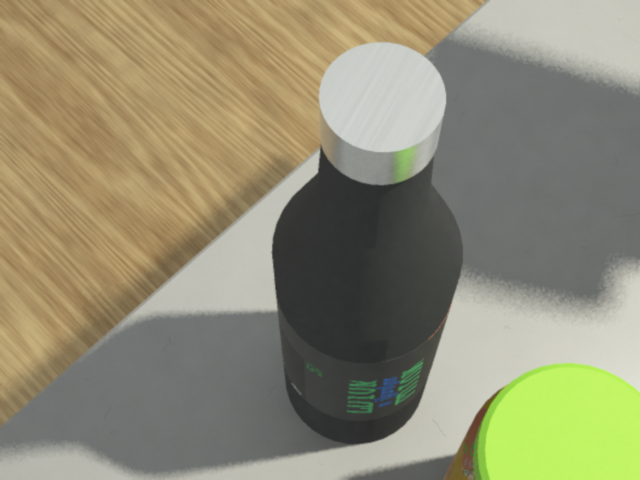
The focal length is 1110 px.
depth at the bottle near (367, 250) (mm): 305
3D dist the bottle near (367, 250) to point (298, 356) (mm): 88
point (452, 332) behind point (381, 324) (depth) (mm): 151
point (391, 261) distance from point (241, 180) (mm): 891
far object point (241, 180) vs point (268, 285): point (241, 180)
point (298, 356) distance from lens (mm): 382
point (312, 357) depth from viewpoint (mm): 368
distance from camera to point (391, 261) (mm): 309
